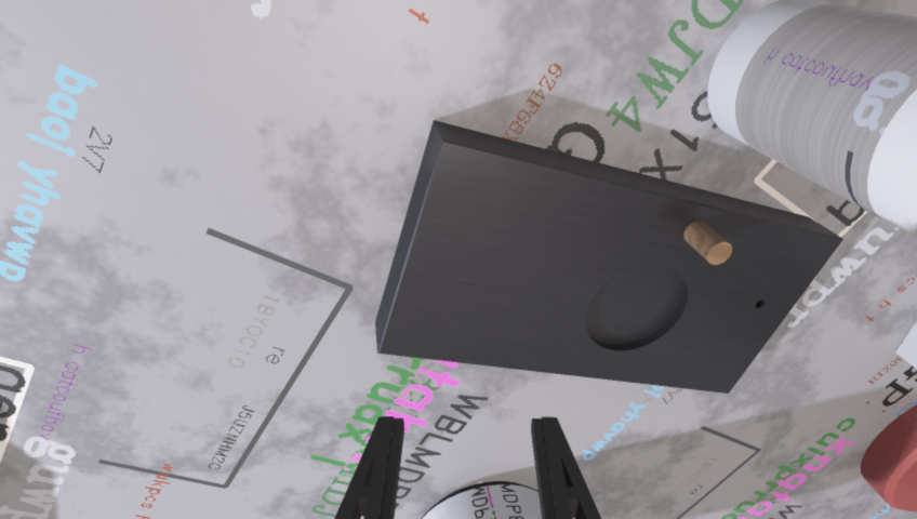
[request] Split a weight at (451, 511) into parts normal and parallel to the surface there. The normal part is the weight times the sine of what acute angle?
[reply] 0 degrees
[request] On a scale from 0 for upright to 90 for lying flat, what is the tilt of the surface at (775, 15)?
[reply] 0 degrees
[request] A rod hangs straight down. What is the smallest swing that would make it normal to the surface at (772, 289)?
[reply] 0 degrees
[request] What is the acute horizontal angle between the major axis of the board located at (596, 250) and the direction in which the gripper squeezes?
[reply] 18 degrees
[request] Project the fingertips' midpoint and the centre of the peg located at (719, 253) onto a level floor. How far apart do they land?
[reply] 9 cm
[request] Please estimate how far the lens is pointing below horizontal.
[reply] 56 degrees
